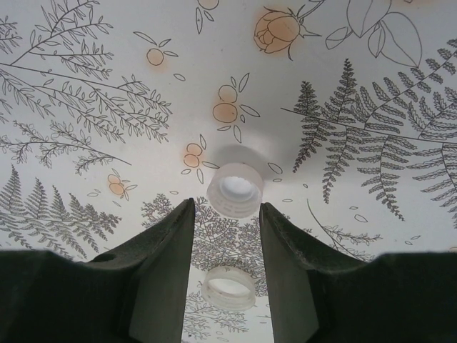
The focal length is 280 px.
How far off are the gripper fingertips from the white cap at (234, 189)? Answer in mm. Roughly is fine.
18 millimetres
